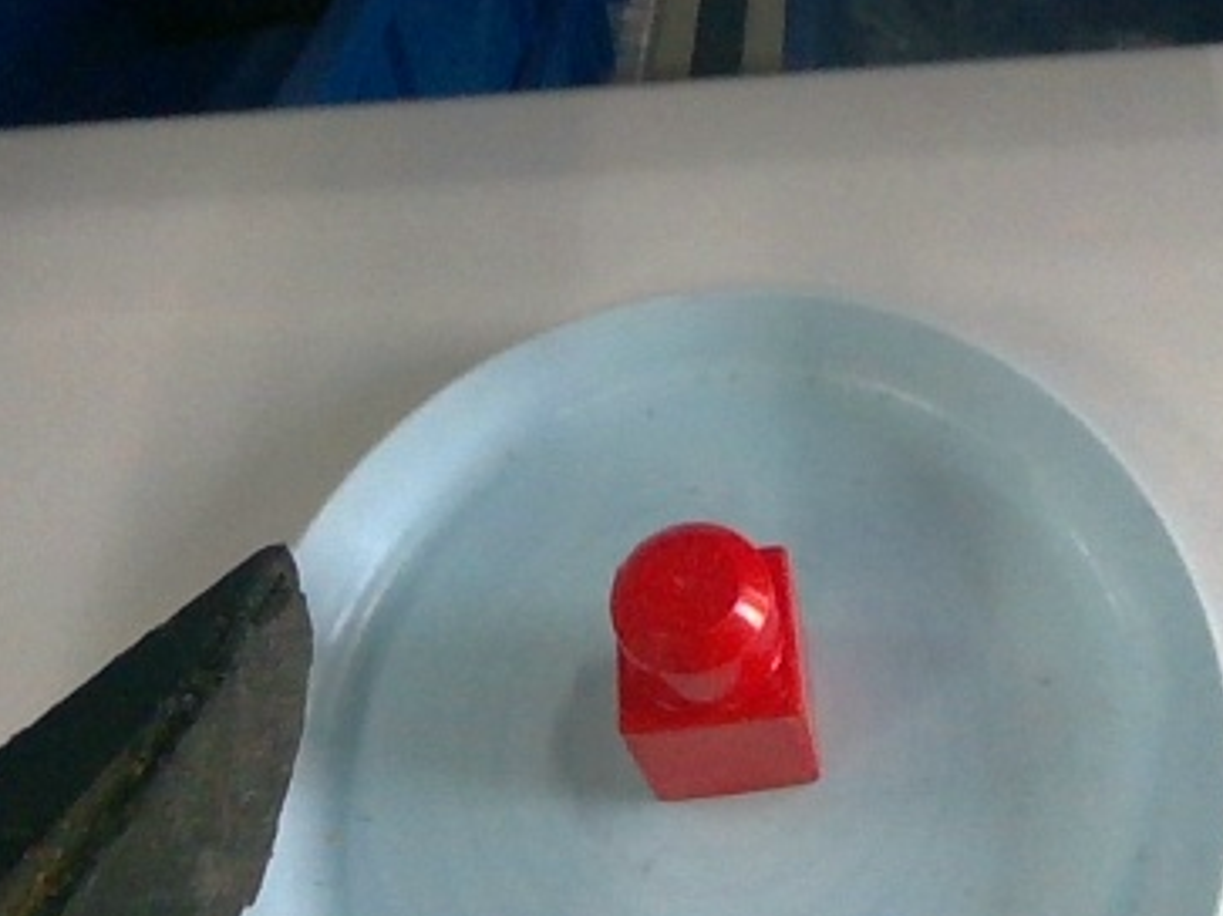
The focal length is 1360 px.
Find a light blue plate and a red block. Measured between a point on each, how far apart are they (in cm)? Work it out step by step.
Light blue plate: pixel (985, 897), depth ≈ 24.1 cm
Red block: pixel (702, 604), depth ≈ 22.3 cm
Difference in the image plane ≈ 7.6 cm
Depth difference = 24.1 − 22.3 = 1.8 cm
Straight-line distance = √(difference in the image plane² + depth difference²) = √(7.6² + 1.8²) = 7.8 cm
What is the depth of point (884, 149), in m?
0.37
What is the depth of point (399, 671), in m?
0.28
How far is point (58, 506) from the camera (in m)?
0.32
